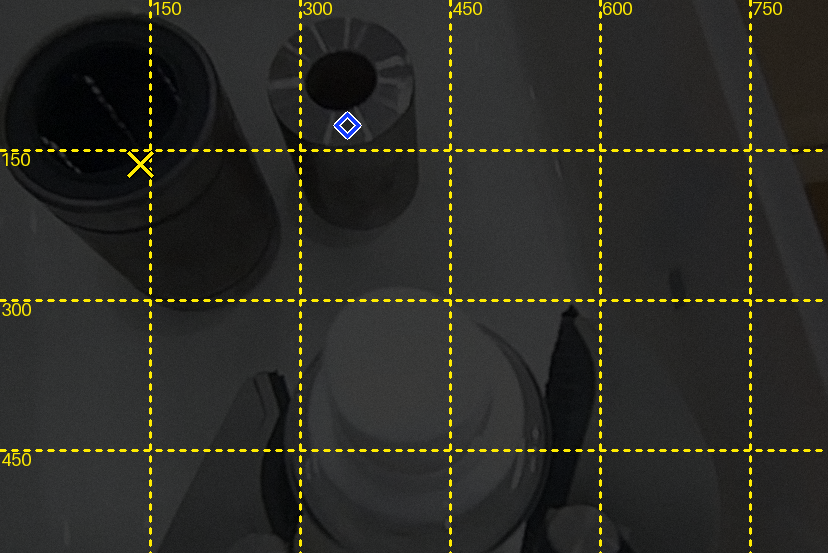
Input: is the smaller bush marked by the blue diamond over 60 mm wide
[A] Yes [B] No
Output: B
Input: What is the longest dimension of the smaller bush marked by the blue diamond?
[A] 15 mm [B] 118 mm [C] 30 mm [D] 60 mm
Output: D
